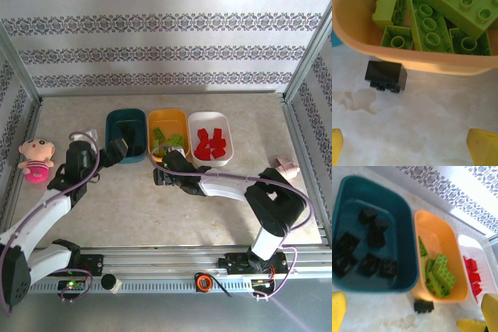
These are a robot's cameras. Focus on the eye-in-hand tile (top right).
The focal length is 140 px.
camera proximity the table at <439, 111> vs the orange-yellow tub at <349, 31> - the orange-yellow tub
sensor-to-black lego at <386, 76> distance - 11.8 centimeters
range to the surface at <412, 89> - 14.6 centimeters
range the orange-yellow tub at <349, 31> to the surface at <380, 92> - 6.9 centimeters
